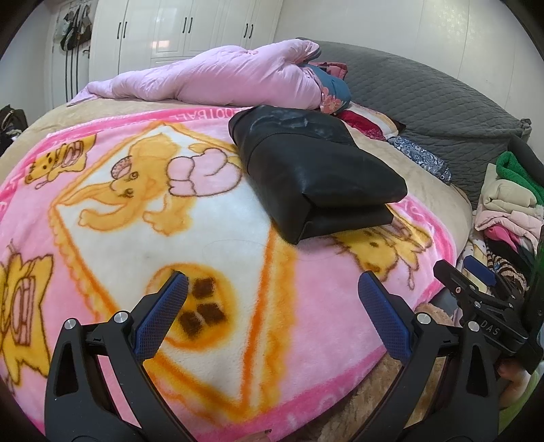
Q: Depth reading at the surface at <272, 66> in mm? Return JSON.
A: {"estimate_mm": 724}
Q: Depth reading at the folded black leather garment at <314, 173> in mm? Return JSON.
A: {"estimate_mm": 235}
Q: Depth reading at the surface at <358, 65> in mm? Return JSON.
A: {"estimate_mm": 1178}
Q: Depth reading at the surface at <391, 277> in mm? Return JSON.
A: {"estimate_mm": 240}
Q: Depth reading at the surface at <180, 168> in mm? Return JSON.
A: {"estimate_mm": 353}
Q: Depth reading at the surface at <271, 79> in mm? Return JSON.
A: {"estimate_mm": 748}
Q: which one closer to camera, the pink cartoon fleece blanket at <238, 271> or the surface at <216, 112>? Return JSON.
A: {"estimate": "pink cartoon fleece blanket at <238, 271>"}
